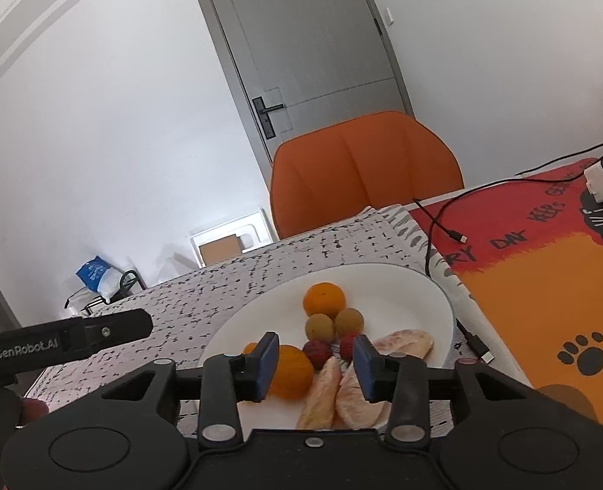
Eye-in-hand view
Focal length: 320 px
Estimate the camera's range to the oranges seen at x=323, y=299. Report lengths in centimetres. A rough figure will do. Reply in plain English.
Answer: The depth is 28 centimeters.
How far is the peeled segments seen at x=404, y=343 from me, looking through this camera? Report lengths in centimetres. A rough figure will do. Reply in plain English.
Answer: About 21 centimeters from the camera.
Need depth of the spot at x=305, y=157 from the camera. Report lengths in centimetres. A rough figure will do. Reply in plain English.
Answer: Maybe 78 centimeters.
